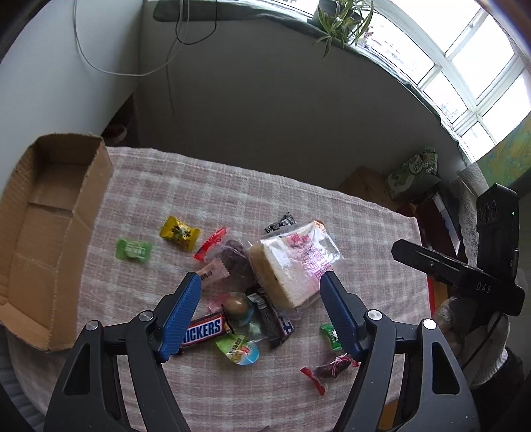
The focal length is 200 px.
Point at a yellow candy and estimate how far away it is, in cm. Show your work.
Location: (174, 230)
Edge pixels: (175, 242), (184, 223)
Apparent size = sqrt((184 - 175)**2 + (242 - 223)**2) = 21 px
True size ~ 2.5 cm
Distance = focal length * true size / apparent size = 200 * 2.5 / 21 = 23.8 cm
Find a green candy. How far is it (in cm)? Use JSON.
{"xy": [327, 329], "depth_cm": 23.7}
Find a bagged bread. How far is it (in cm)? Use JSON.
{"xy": [290, 261], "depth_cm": 21.5}
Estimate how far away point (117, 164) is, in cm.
24.0
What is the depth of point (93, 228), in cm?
19.6
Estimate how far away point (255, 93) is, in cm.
55.0
